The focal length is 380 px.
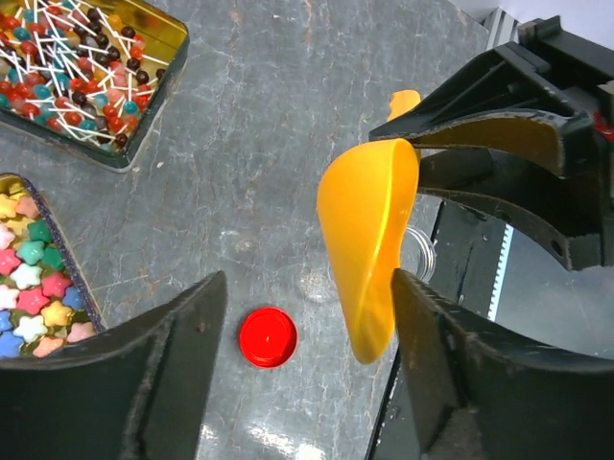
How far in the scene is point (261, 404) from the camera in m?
0.403

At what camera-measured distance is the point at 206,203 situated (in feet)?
1.398

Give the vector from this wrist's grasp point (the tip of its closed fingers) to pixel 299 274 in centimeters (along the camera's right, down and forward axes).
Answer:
(-1.3, 3.3, 29.8)

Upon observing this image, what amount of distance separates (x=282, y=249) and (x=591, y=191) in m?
0.338

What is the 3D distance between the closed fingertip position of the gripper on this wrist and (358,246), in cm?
2.6

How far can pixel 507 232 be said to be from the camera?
57.1cm

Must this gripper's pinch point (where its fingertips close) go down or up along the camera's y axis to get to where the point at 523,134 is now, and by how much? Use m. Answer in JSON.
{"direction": "up", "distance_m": 0.055}

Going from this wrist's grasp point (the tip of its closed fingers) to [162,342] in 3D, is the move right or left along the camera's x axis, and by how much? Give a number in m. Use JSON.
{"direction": "left", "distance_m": 0.031}

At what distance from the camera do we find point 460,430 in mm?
77

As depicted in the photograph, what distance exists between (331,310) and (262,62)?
0.328 meters

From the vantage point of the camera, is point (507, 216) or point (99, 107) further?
point (99, 107)

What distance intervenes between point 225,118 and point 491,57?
0.334m

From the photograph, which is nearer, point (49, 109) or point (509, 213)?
point (509, 213)

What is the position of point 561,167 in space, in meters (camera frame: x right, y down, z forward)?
(0.087, -0.022, 0.130)

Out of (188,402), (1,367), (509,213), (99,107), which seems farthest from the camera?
(99,107)

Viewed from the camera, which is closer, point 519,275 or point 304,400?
point 304,400

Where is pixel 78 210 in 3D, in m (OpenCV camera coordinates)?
(-0.239, -0.021, 0.379)

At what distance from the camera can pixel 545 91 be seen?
0.141 metres

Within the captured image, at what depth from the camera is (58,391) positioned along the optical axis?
1.94 inches

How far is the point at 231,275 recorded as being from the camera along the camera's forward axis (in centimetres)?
41.9

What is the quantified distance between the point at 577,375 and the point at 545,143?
113 millimetres

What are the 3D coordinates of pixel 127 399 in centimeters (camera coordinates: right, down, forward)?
(-3.3, 3.0, 6.7)

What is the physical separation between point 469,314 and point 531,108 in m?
0.103

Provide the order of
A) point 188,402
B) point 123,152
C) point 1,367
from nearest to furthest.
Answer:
point 1,367 → point 188,402 → point 123,152

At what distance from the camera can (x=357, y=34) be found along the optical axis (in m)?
0.553

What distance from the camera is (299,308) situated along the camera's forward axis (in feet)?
1.439

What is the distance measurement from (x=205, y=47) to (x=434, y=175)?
0.377m
